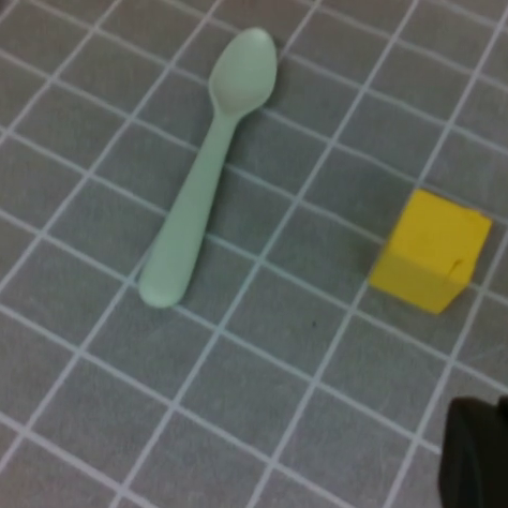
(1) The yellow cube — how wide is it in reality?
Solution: Maybe 1.4 inches.
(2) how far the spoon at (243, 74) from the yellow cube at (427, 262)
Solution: 5.6 inches or so.
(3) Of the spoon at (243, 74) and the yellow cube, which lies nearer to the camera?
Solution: The nearer one is the yellow cube.
